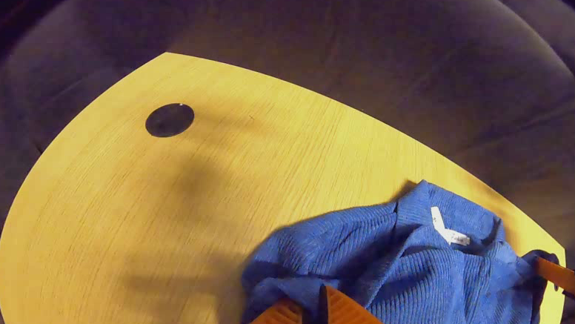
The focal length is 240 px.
Which one is deeper in the image, the point at <413, 312> or the point at <342, 309>?

In this photo, of the point at <342, 309> and the point at <413, 312>, the more distant one is the point at <413, 312>.

Which is nearer to us in this shot, the point at <295, 22> or the point at <399, 230>?

Measured from the camera, the closer of the point at <295, 22> and the point at <399, 230> is the point at <399, 230>.

Report the depth value at the point at <371, 322>. (Unit: mm)

Along the camera's viewing axis, the point at <371, 322> is 75 mm out.

Let me know the depth of the point at <413, 38>. (Unit: mm)

In camera coordinates, the point at <413, 38> has a depth of 180 mm.

How far off is the point at <346, 311> from whoever took this picture? (Unit: mm)

The image puts the point at <346, 311> at a depth of 86 mm.

How far is it from the point at <413, 312> over to the point at <346, 311>? (Unit: mm)

In the real scene, the point at <413, 312> and the point at <346, 311> are separated by 78 mm, point to point.

